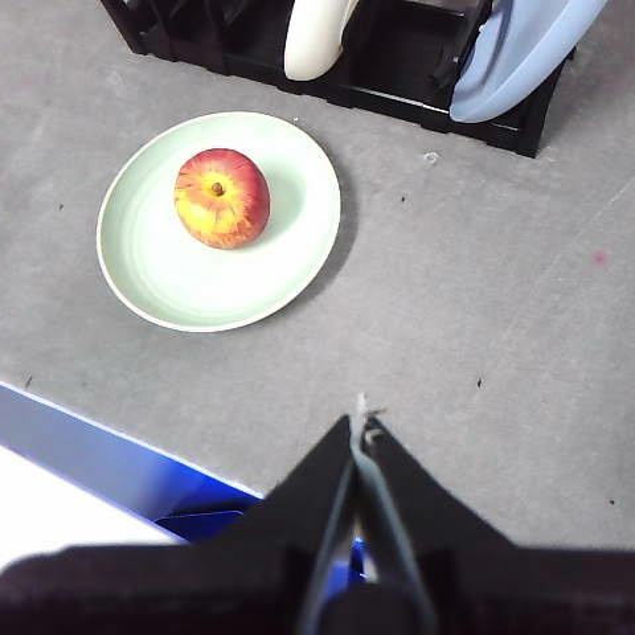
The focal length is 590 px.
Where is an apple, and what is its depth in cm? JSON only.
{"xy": [221, 188], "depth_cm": 44.1}
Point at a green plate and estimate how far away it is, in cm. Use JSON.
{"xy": [185, 285], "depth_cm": 47.6}
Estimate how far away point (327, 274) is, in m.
0.472
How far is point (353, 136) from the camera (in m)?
0.516
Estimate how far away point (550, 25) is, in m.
0.342
